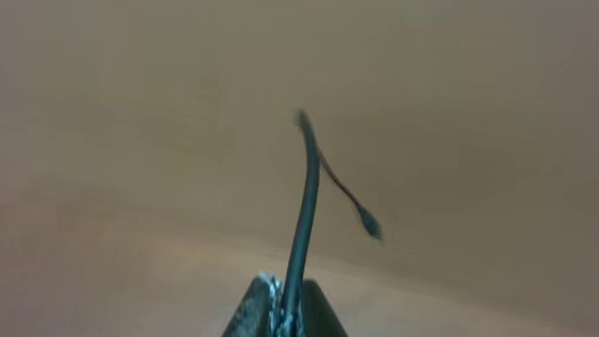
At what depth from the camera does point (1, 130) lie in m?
0.57

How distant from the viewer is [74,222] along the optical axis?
67.0 cm

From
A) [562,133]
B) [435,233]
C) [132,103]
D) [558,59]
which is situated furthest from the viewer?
[435,233]

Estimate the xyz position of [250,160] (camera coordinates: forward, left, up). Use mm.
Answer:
(489, 59, 9)

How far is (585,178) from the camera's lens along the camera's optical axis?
387 mm

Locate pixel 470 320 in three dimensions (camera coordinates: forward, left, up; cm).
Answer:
(57.1, -23.6, -20.9)

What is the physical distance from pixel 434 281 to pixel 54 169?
583 mm

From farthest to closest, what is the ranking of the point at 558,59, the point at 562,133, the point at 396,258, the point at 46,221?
1. the point at 46,221
2. the point at 396,258
3. the point at 562,133
4. the point at 558,59

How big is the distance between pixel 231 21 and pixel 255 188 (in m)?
0.23

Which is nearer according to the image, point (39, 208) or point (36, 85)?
point (36, 85)

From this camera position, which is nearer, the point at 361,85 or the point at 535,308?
the point at 361,85

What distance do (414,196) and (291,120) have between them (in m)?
0.16

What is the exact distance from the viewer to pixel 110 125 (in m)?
0.51

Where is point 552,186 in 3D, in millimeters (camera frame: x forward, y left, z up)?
(404, -250, -17)

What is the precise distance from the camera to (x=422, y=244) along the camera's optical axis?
0.52 metres

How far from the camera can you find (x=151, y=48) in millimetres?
403

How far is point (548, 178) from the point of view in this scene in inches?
15.66

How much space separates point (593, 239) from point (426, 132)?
23.0 cm

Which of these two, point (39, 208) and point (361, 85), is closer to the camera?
point (361, 85)

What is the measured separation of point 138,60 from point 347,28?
0.738ft

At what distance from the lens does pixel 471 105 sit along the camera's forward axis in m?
0.36

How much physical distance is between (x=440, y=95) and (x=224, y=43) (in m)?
0.20

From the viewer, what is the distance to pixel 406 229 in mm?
510
